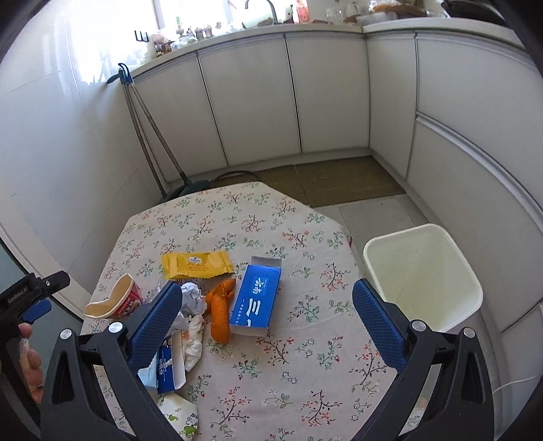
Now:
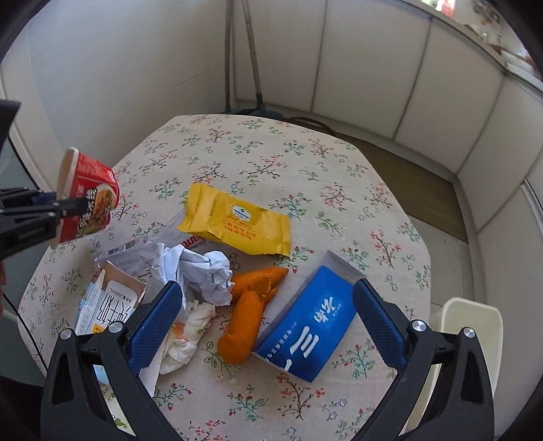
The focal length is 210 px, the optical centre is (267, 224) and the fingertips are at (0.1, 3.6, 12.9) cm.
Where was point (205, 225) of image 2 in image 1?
[176, 272]
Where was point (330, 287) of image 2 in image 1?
[256, 273]
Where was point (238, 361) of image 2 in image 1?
[226, 338]
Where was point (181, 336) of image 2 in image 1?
[188, 338]
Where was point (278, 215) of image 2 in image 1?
[218, 252]
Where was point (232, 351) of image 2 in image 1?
[218, 331]
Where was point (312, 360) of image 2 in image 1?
[261, 314]
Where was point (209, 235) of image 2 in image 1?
[181, 276]
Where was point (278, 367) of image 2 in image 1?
[249, 330]
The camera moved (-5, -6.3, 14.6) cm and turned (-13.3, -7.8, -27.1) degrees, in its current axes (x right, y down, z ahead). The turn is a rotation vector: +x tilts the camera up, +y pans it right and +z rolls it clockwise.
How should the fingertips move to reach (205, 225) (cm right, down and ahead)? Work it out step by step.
Match in image 1: (176, 272)
Lens distortion: small
With the camera's turn undone = (176, 272) rotated by (13.3, 7.8, 27.1) degrees = (208, 185)
Shift in y = 185 - 225 = -40 px
Pixels from centre = 185 - 224 = -39 px
Depth = (focal length * move down - pixels from centre * move ahead) / shift = (210 * (-6.3) - (-39) * 14.6) / (-40) = (-1323 - (-569.4)) / (-40) = -753.6 / (-40) = 18.8 cm
Right of the camera = (x - centre x) * depth / focal length = (205 - 267) * 18.8 / 210 = -5.6 cm
Down from the camera = (y - centre y) * depth / focal length = (225 - 224) * 18.8 / 210 = 0.1 cm
Offset = (right, down, depth) - fingertips = (-5.6, 0.1, 18.8) - (0.1, 3.6, 12.9) = (-5.7, -3.5, 5.9) cm
Is that point where the fingertips would close? no
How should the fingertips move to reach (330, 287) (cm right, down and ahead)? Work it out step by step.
Match in image 1: (256, 273)
Lens distortion: small
With the camera's turn undone = (256, 273) rotated by (13.3, 7.8, 27.1) degrees = (274, 222)
Shift in y = 222 - 287 = -65 px
Pixels from centre = 222 - 224 = -2 px
Depth = (focal length * move down - pixels from centre * move ahead) / shift = (210 * (-6.3) - (-2) * 14.6) / (-65) = (-1323 - (-29.2)) / (-65) = -1293.8 / (-65) = 19.9 cm
Right of the camera ≈ 6.3 cm
Down from the camera ≈ 6.3 cm
Offset = (right, down, depth) - fingertips = (6.3, 6.3, 19.9) - (0.1, 3.6, 12.9) = (6.2, 2.7, 7.0) cm
Is that point where the fingertips would close? no
